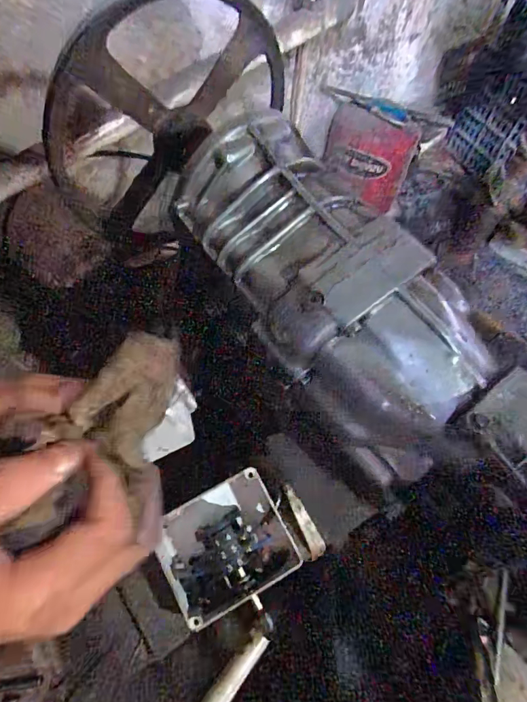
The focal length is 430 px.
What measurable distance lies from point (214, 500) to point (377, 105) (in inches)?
45.68

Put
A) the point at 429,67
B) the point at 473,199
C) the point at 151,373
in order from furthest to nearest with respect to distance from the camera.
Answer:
the point at 429,67, the point at 473,199, the point at 151,373

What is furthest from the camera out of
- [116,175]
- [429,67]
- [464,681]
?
[429,67]

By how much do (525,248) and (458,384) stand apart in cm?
123.9

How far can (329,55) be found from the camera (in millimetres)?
1204

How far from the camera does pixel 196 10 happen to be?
85.8 cm

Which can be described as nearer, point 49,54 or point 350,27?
point 49,54

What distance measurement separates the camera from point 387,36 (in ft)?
4.24

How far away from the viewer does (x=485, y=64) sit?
1319mm

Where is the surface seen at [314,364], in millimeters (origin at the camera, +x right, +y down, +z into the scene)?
(49, 13, 407)

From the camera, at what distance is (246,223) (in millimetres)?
433

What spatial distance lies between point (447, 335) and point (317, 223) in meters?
0.16

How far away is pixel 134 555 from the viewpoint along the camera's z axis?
0.20m

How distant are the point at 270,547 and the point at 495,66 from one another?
153.1cm

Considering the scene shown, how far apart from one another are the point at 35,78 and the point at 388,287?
835mm

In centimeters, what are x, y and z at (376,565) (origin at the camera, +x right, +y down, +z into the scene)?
(11.6, 22.0, 43.8)

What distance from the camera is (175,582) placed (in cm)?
43.9

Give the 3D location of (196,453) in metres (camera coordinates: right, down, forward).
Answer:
(-0.070, 0.107, 0.447)

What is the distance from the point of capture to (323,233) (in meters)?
0.42

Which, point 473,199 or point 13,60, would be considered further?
point 473,199

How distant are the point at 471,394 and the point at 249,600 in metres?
0.29

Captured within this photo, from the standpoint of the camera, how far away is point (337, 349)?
39.4cm

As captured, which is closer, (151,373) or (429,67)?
(151,373)
